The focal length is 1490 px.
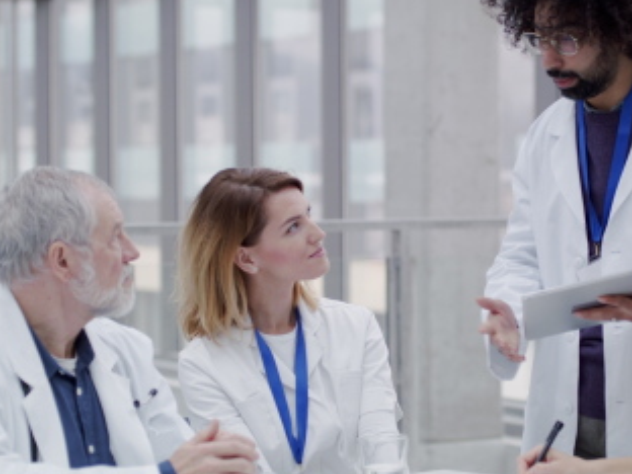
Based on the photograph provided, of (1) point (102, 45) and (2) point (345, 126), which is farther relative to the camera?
(1) point (102, 45)

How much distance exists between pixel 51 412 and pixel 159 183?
29.8ft

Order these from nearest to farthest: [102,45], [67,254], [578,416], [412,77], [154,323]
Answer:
1. [67,254]
2. [578,416]
3. [154,323]
4. [412,77]
5. [102,45]

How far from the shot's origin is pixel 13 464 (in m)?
2.31

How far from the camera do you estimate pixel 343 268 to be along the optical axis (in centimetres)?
561

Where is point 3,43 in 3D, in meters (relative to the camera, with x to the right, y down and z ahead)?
(-2.69, -1.67, 13.06)

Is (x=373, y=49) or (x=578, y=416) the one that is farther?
(x=373, y=49)

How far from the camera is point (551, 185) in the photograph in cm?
315

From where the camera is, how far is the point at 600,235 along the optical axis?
10.0 feet

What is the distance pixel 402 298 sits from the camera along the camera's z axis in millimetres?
5857

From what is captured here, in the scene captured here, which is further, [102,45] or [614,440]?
[102,45]

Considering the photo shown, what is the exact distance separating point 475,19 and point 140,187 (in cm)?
417

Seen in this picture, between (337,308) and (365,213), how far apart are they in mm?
6486

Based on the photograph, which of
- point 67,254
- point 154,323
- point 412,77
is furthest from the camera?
point 412,77

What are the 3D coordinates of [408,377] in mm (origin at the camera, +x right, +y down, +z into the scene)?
(363, 555, 5866)

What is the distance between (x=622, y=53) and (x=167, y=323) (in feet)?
8.56

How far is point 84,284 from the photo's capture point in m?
2.57

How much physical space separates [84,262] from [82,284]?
38mm

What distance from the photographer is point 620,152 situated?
119 inches

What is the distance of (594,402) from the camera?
3.03m

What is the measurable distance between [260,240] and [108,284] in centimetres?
73

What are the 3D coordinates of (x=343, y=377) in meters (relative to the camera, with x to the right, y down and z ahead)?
(0.06, 0.31, 3.25)

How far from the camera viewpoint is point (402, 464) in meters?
2.52
